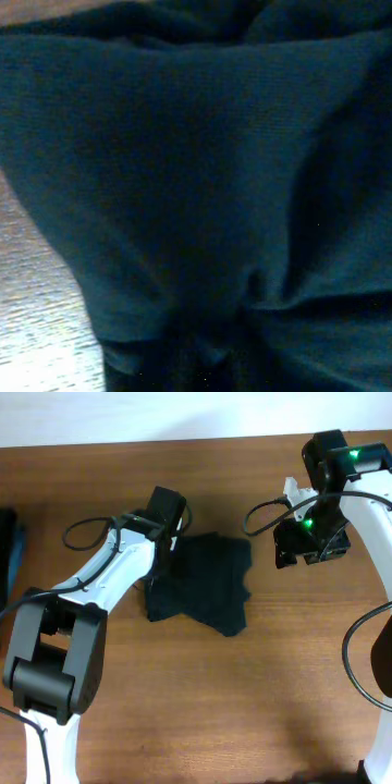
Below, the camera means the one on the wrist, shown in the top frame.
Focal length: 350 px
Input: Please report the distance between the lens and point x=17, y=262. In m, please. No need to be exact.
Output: 0.11
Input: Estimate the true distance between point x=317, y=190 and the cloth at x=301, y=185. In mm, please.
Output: 5
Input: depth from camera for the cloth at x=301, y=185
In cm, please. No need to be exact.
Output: 10
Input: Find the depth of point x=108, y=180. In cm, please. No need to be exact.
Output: 10
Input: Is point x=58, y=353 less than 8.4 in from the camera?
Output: Yes.
